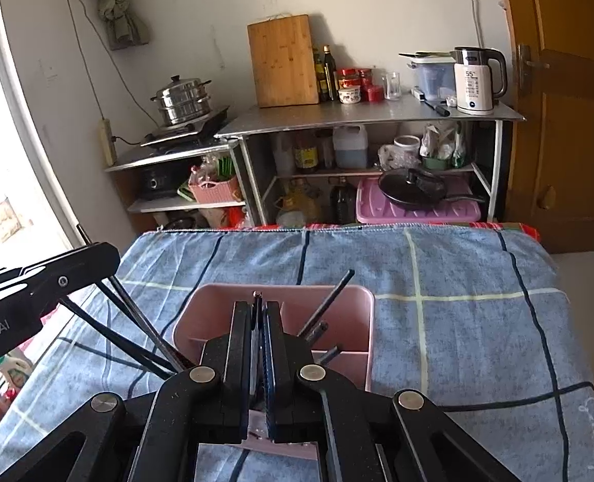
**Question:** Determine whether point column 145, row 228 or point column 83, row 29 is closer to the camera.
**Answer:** point column 83, row 29

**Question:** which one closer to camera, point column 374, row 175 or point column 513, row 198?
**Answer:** point column 513, row 198

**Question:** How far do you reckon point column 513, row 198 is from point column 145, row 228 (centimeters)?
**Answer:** 190

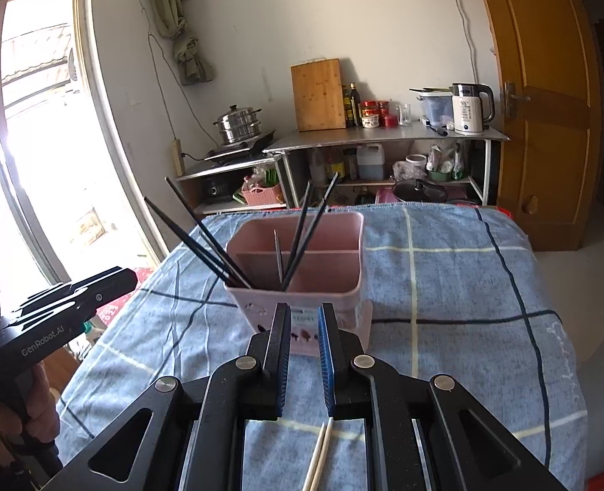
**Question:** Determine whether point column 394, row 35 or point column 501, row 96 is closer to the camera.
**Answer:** point column 501, row 96

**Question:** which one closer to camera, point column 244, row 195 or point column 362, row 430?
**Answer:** point column 362, row 430

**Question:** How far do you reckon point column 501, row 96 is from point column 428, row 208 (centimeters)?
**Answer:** 98

